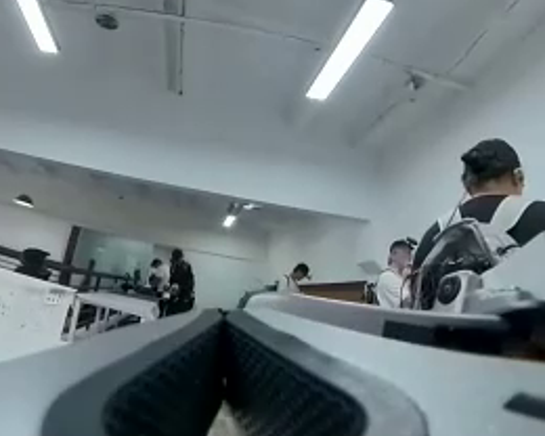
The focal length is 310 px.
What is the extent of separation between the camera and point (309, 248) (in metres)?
5.846

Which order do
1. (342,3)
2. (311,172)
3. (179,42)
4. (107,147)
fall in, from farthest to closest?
1. (311,172)
2. (107,147)
3. (179,42)
4. (342,3)

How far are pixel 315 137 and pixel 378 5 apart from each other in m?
2.398

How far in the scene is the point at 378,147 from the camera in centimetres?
427.2

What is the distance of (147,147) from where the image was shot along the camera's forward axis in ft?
11.478

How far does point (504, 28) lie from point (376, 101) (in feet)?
5.185

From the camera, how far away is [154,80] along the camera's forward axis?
142.48 inches

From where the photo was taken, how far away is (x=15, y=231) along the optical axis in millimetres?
4807

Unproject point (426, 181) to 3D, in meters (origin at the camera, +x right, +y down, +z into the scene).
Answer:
(1.658, -0.351, 3.291)

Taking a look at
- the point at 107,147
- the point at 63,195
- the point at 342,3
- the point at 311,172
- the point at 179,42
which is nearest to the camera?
the point at 342,3

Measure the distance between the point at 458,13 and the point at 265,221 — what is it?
14.677 feet

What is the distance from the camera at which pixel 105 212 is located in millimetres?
5224

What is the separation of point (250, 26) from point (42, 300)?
2.934 m

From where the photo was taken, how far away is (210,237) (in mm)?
5665

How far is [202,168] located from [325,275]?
8.820 feet

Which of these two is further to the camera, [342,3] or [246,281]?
[246,281]

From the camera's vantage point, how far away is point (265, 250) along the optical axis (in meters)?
5.877

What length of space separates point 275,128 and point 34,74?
3.376 meters

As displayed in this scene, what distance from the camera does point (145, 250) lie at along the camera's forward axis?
213.14 inches

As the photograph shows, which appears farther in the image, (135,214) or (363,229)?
(135,214)

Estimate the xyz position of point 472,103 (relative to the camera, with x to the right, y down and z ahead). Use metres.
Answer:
(1.961, -1.015, 2.722)

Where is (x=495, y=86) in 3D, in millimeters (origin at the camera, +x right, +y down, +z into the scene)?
(2051, -1078, 2449)

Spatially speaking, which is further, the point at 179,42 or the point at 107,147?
the point at 107,147
